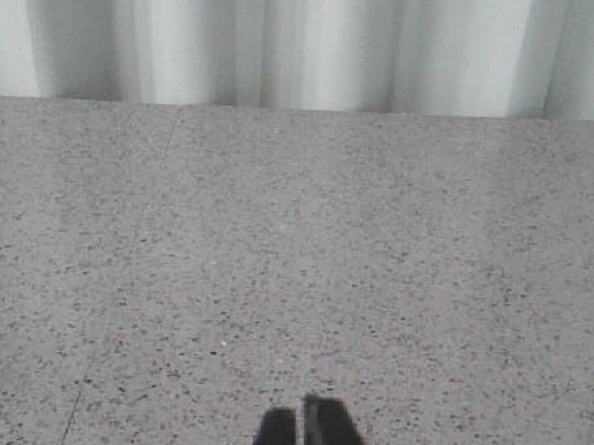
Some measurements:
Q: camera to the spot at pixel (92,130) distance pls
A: I'd say 24.2 inches.
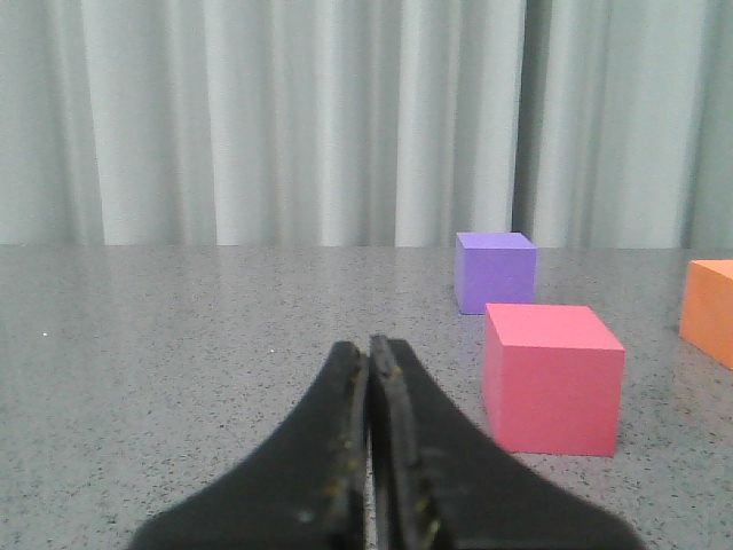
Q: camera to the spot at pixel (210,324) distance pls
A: I'd say 18.4 inches.
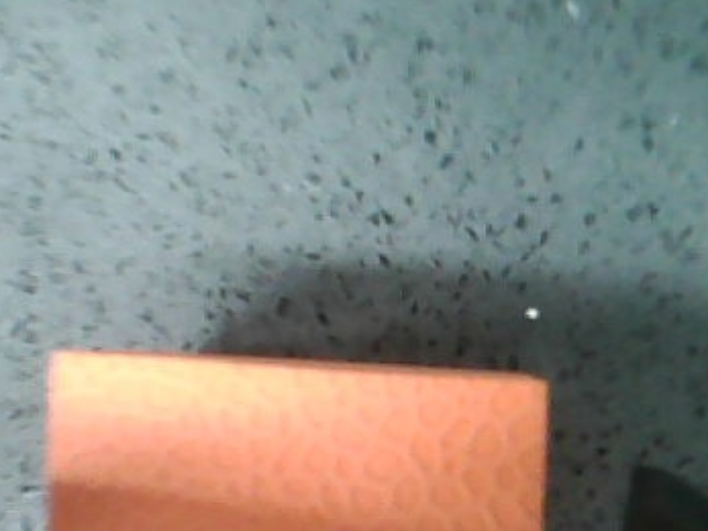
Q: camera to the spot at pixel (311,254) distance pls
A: I'd say 7.1 inches.
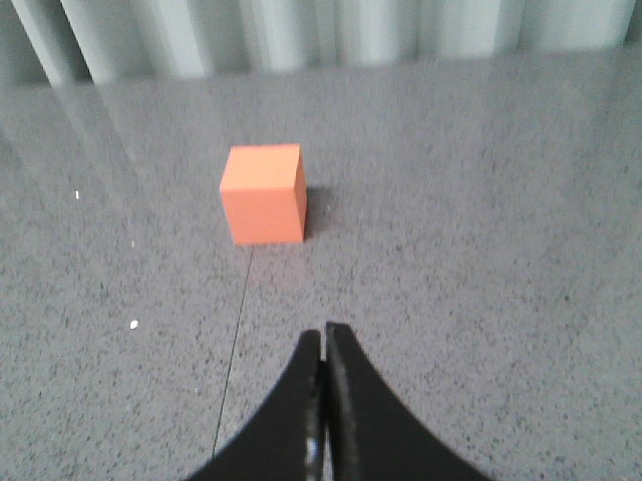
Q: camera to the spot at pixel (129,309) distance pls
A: I'd say 15.2 inches.
